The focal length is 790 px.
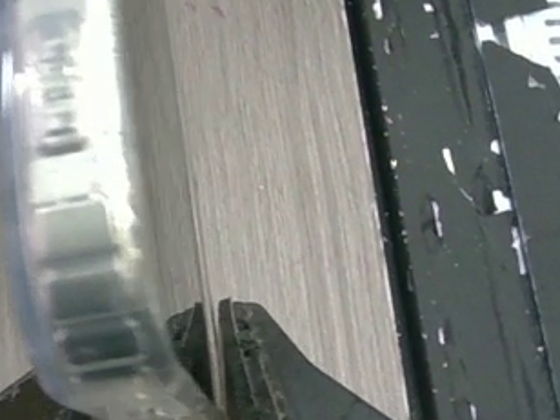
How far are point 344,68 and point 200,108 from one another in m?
0.081

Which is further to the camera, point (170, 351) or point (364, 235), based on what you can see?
point (364, 235)

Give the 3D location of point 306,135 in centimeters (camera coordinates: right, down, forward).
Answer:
(1.2, -3.9, 41.3)

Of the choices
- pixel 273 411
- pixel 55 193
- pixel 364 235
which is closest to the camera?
pixel 55 193

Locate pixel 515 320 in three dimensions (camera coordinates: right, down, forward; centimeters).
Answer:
(11.5, 5.5, 40.4)

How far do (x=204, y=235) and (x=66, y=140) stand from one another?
0.333 metres

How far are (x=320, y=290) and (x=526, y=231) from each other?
111mm

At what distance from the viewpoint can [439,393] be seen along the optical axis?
386mm

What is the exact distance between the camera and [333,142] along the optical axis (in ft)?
1.359

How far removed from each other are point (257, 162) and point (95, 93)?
0.345 meters

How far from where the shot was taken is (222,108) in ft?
1.340

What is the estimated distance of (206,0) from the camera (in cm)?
42.4

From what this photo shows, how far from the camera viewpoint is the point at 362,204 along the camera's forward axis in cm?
40.7

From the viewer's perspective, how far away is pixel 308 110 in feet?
1.368

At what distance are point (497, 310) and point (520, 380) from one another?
0.036 meters

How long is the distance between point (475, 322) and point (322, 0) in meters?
0.189

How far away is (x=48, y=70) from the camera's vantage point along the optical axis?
0.192 ft

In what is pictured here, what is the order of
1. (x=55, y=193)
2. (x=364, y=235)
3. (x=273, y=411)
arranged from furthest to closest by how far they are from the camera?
(x=364, y=235) > (x=273, y=411) > (x=55, y=193)

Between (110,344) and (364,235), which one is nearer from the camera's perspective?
(110,344)

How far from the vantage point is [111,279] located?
57 millimetres

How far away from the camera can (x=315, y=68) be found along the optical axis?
42.4 cm

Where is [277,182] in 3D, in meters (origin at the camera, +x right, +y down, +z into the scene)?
(-0.003, -0.014, 0.403)

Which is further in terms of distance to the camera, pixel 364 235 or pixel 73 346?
pixel 364 235
